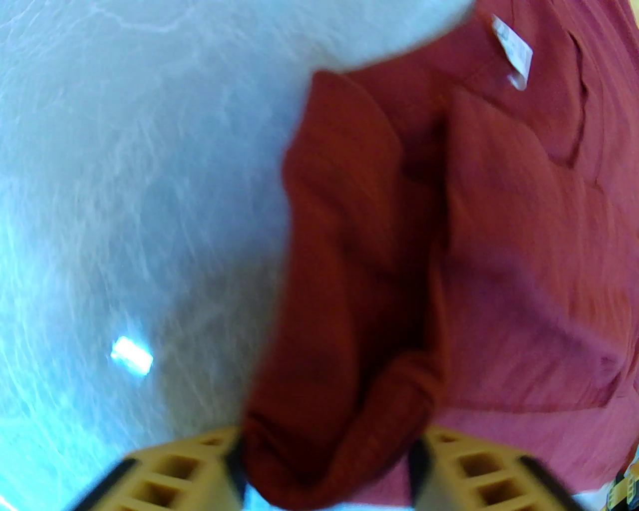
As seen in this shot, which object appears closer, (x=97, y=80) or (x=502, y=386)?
(x=97, y=80)

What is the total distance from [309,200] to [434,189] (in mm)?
35

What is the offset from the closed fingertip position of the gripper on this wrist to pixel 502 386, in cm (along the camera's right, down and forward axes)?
(7.4, 0.0, 1.3)

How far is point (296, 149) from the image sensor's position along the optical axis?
3.04 inches

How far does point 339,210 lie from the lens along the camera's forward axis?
0.079 meters

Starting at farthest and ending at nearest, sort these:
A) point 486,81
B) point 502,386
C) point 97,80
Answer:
point 502,386, point 486,81, point 97,80

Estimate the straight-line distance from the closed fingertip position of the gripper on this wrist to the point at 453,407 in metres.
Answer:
0.052

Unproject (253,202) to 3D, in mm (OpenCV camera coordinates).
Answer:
(-16, -15, 79)

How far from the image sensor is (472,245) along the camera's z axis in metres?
0.085

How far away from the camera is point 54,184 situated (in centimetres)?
6.4

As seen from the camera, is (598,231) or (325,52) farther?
(598,231)

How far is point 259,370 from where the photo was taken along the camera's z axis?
0.284 ft

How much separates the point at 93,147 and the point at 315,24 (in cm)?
6.8

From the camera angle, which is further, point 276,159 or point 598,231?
point 598,231

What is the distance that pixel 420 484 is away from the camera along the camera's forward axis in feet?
0.220

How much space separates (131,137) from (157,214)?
0.070ft

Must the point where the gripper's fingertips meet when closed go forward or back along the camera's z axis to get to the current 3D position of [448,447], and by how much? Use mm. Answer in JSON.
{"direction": "back", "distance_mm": 23}

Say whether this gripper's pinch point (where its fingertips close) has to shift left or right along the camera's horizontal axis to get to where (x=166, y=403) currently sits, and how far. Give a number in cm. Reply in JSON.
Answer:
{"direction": "left", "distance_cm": 3.8}

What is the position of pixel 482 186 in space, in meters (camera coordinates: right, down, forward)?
(0.046, -0.022, 0.084)

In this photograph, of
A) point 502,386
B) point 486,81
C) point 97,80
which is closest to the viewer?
point 97,80

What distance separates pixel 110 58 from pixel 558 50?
163 millimetres

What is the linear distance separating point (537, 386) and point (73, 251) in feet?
0.562

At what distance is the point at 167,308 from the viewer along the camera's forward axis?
78 mm

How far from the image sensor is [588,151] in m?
0.098

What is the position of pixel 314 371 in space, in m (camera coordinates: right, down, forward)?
(-0.001, 0.026, 0.081)

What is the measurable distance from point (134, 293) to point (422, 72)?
9.9 centimetres

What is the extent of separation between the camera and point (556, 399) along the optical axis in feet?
0.386
